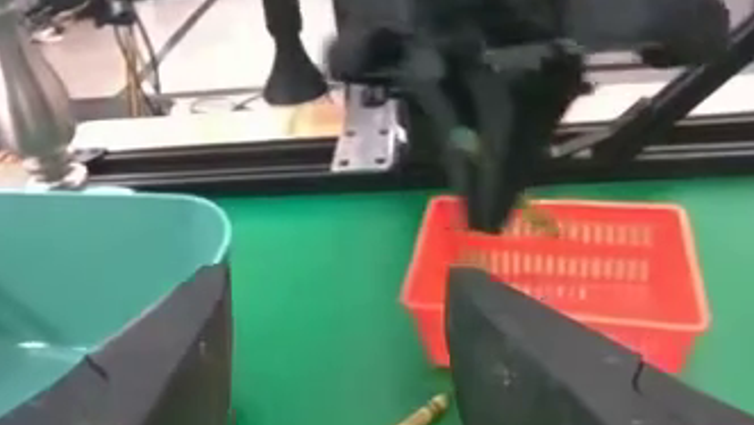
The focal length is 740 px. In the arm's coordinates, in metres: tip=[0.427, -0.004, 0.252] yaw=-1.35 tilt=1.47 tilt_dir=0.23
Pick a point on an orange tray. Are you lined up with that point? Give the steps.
Orange tray: pixel (566, 267)
Spot straight below the gripper: below the image
Offset right in the image: about 0.148 m
Offset up in the image: about 0.310 m
Image right, in the arm's axes = (cos(yaw), sin(yaw)) = (cos(-1.35), sin(-1.35)) = (0.219, -0.976)
Image up, in the arm's axes = (-sin(yaw), cos(yaw)) = (0.976, 0.219)
Move = offset right * image right + offset up * image up = 0.148 * (0.219, -0.976) + 0.310 * (0.976, 0.219) = (0.335, -0.077) m
Goal = tip + move = (0.427, -0.004) + (0.335, -0.077) = (0.762, -0.081) m
Length of the move = sqrt(0.335^2 + (-0.077)^2) = 0.344 m
Lined up (within 0.02 m)? 0.344 >= 0.02, so no
